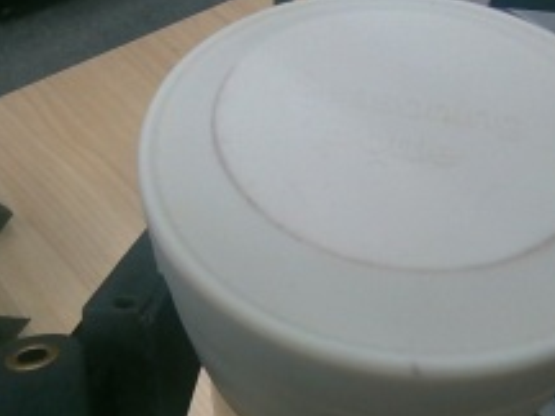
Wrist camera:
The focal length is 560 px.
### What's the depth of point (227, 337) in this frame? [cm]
Maybe 5.1 centimeters.

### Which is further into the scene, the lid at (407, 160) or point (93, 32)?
Probably point (93, 32).

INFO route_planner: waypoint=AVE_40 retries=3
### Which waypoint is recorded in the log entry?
The recorded waypoint is AVE_40.

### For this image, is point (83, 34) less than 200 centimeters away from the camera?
Yes.

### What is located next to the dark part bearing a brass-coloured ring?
A round white object is next to the dark part with the brass-coloured ring.

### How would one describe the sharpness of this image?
Soft and slightly blurry.

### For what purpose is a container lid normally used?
Covering and sealing a container.

